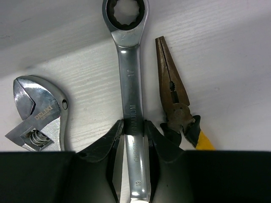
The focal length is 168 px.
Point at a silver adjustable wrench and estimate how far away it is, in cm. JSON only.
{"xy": [36, 112], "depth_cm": 13.9}
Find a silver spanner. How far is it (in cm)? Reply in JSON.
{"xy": [129, 84], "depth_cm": 13.1}
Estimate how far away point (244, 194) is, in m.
0.028
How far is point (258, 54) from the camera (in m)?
0.124
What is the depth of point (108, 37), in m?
0.127
